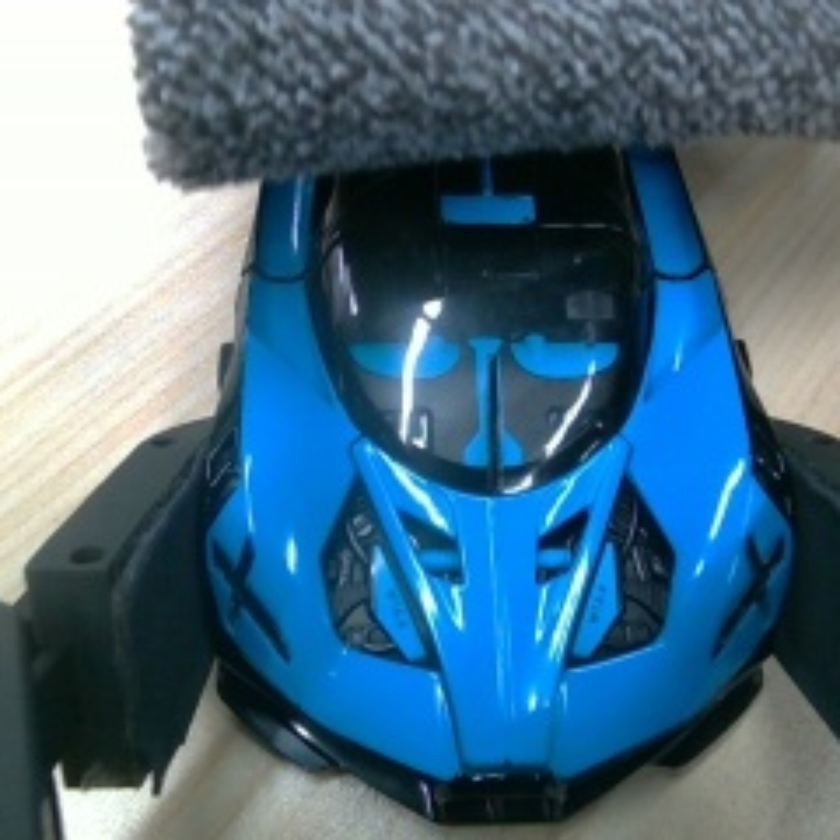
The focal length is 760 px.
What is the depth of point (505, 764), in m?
0.071
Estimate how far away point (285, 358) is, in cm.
8.6
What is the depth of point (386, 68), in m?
0.078
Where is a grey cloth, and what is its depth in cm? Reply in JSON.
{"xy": [292, 85], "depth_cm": 7.7}
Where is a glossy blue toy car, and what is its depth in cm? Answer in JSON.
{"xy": [498, 502], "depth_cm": 7.8}
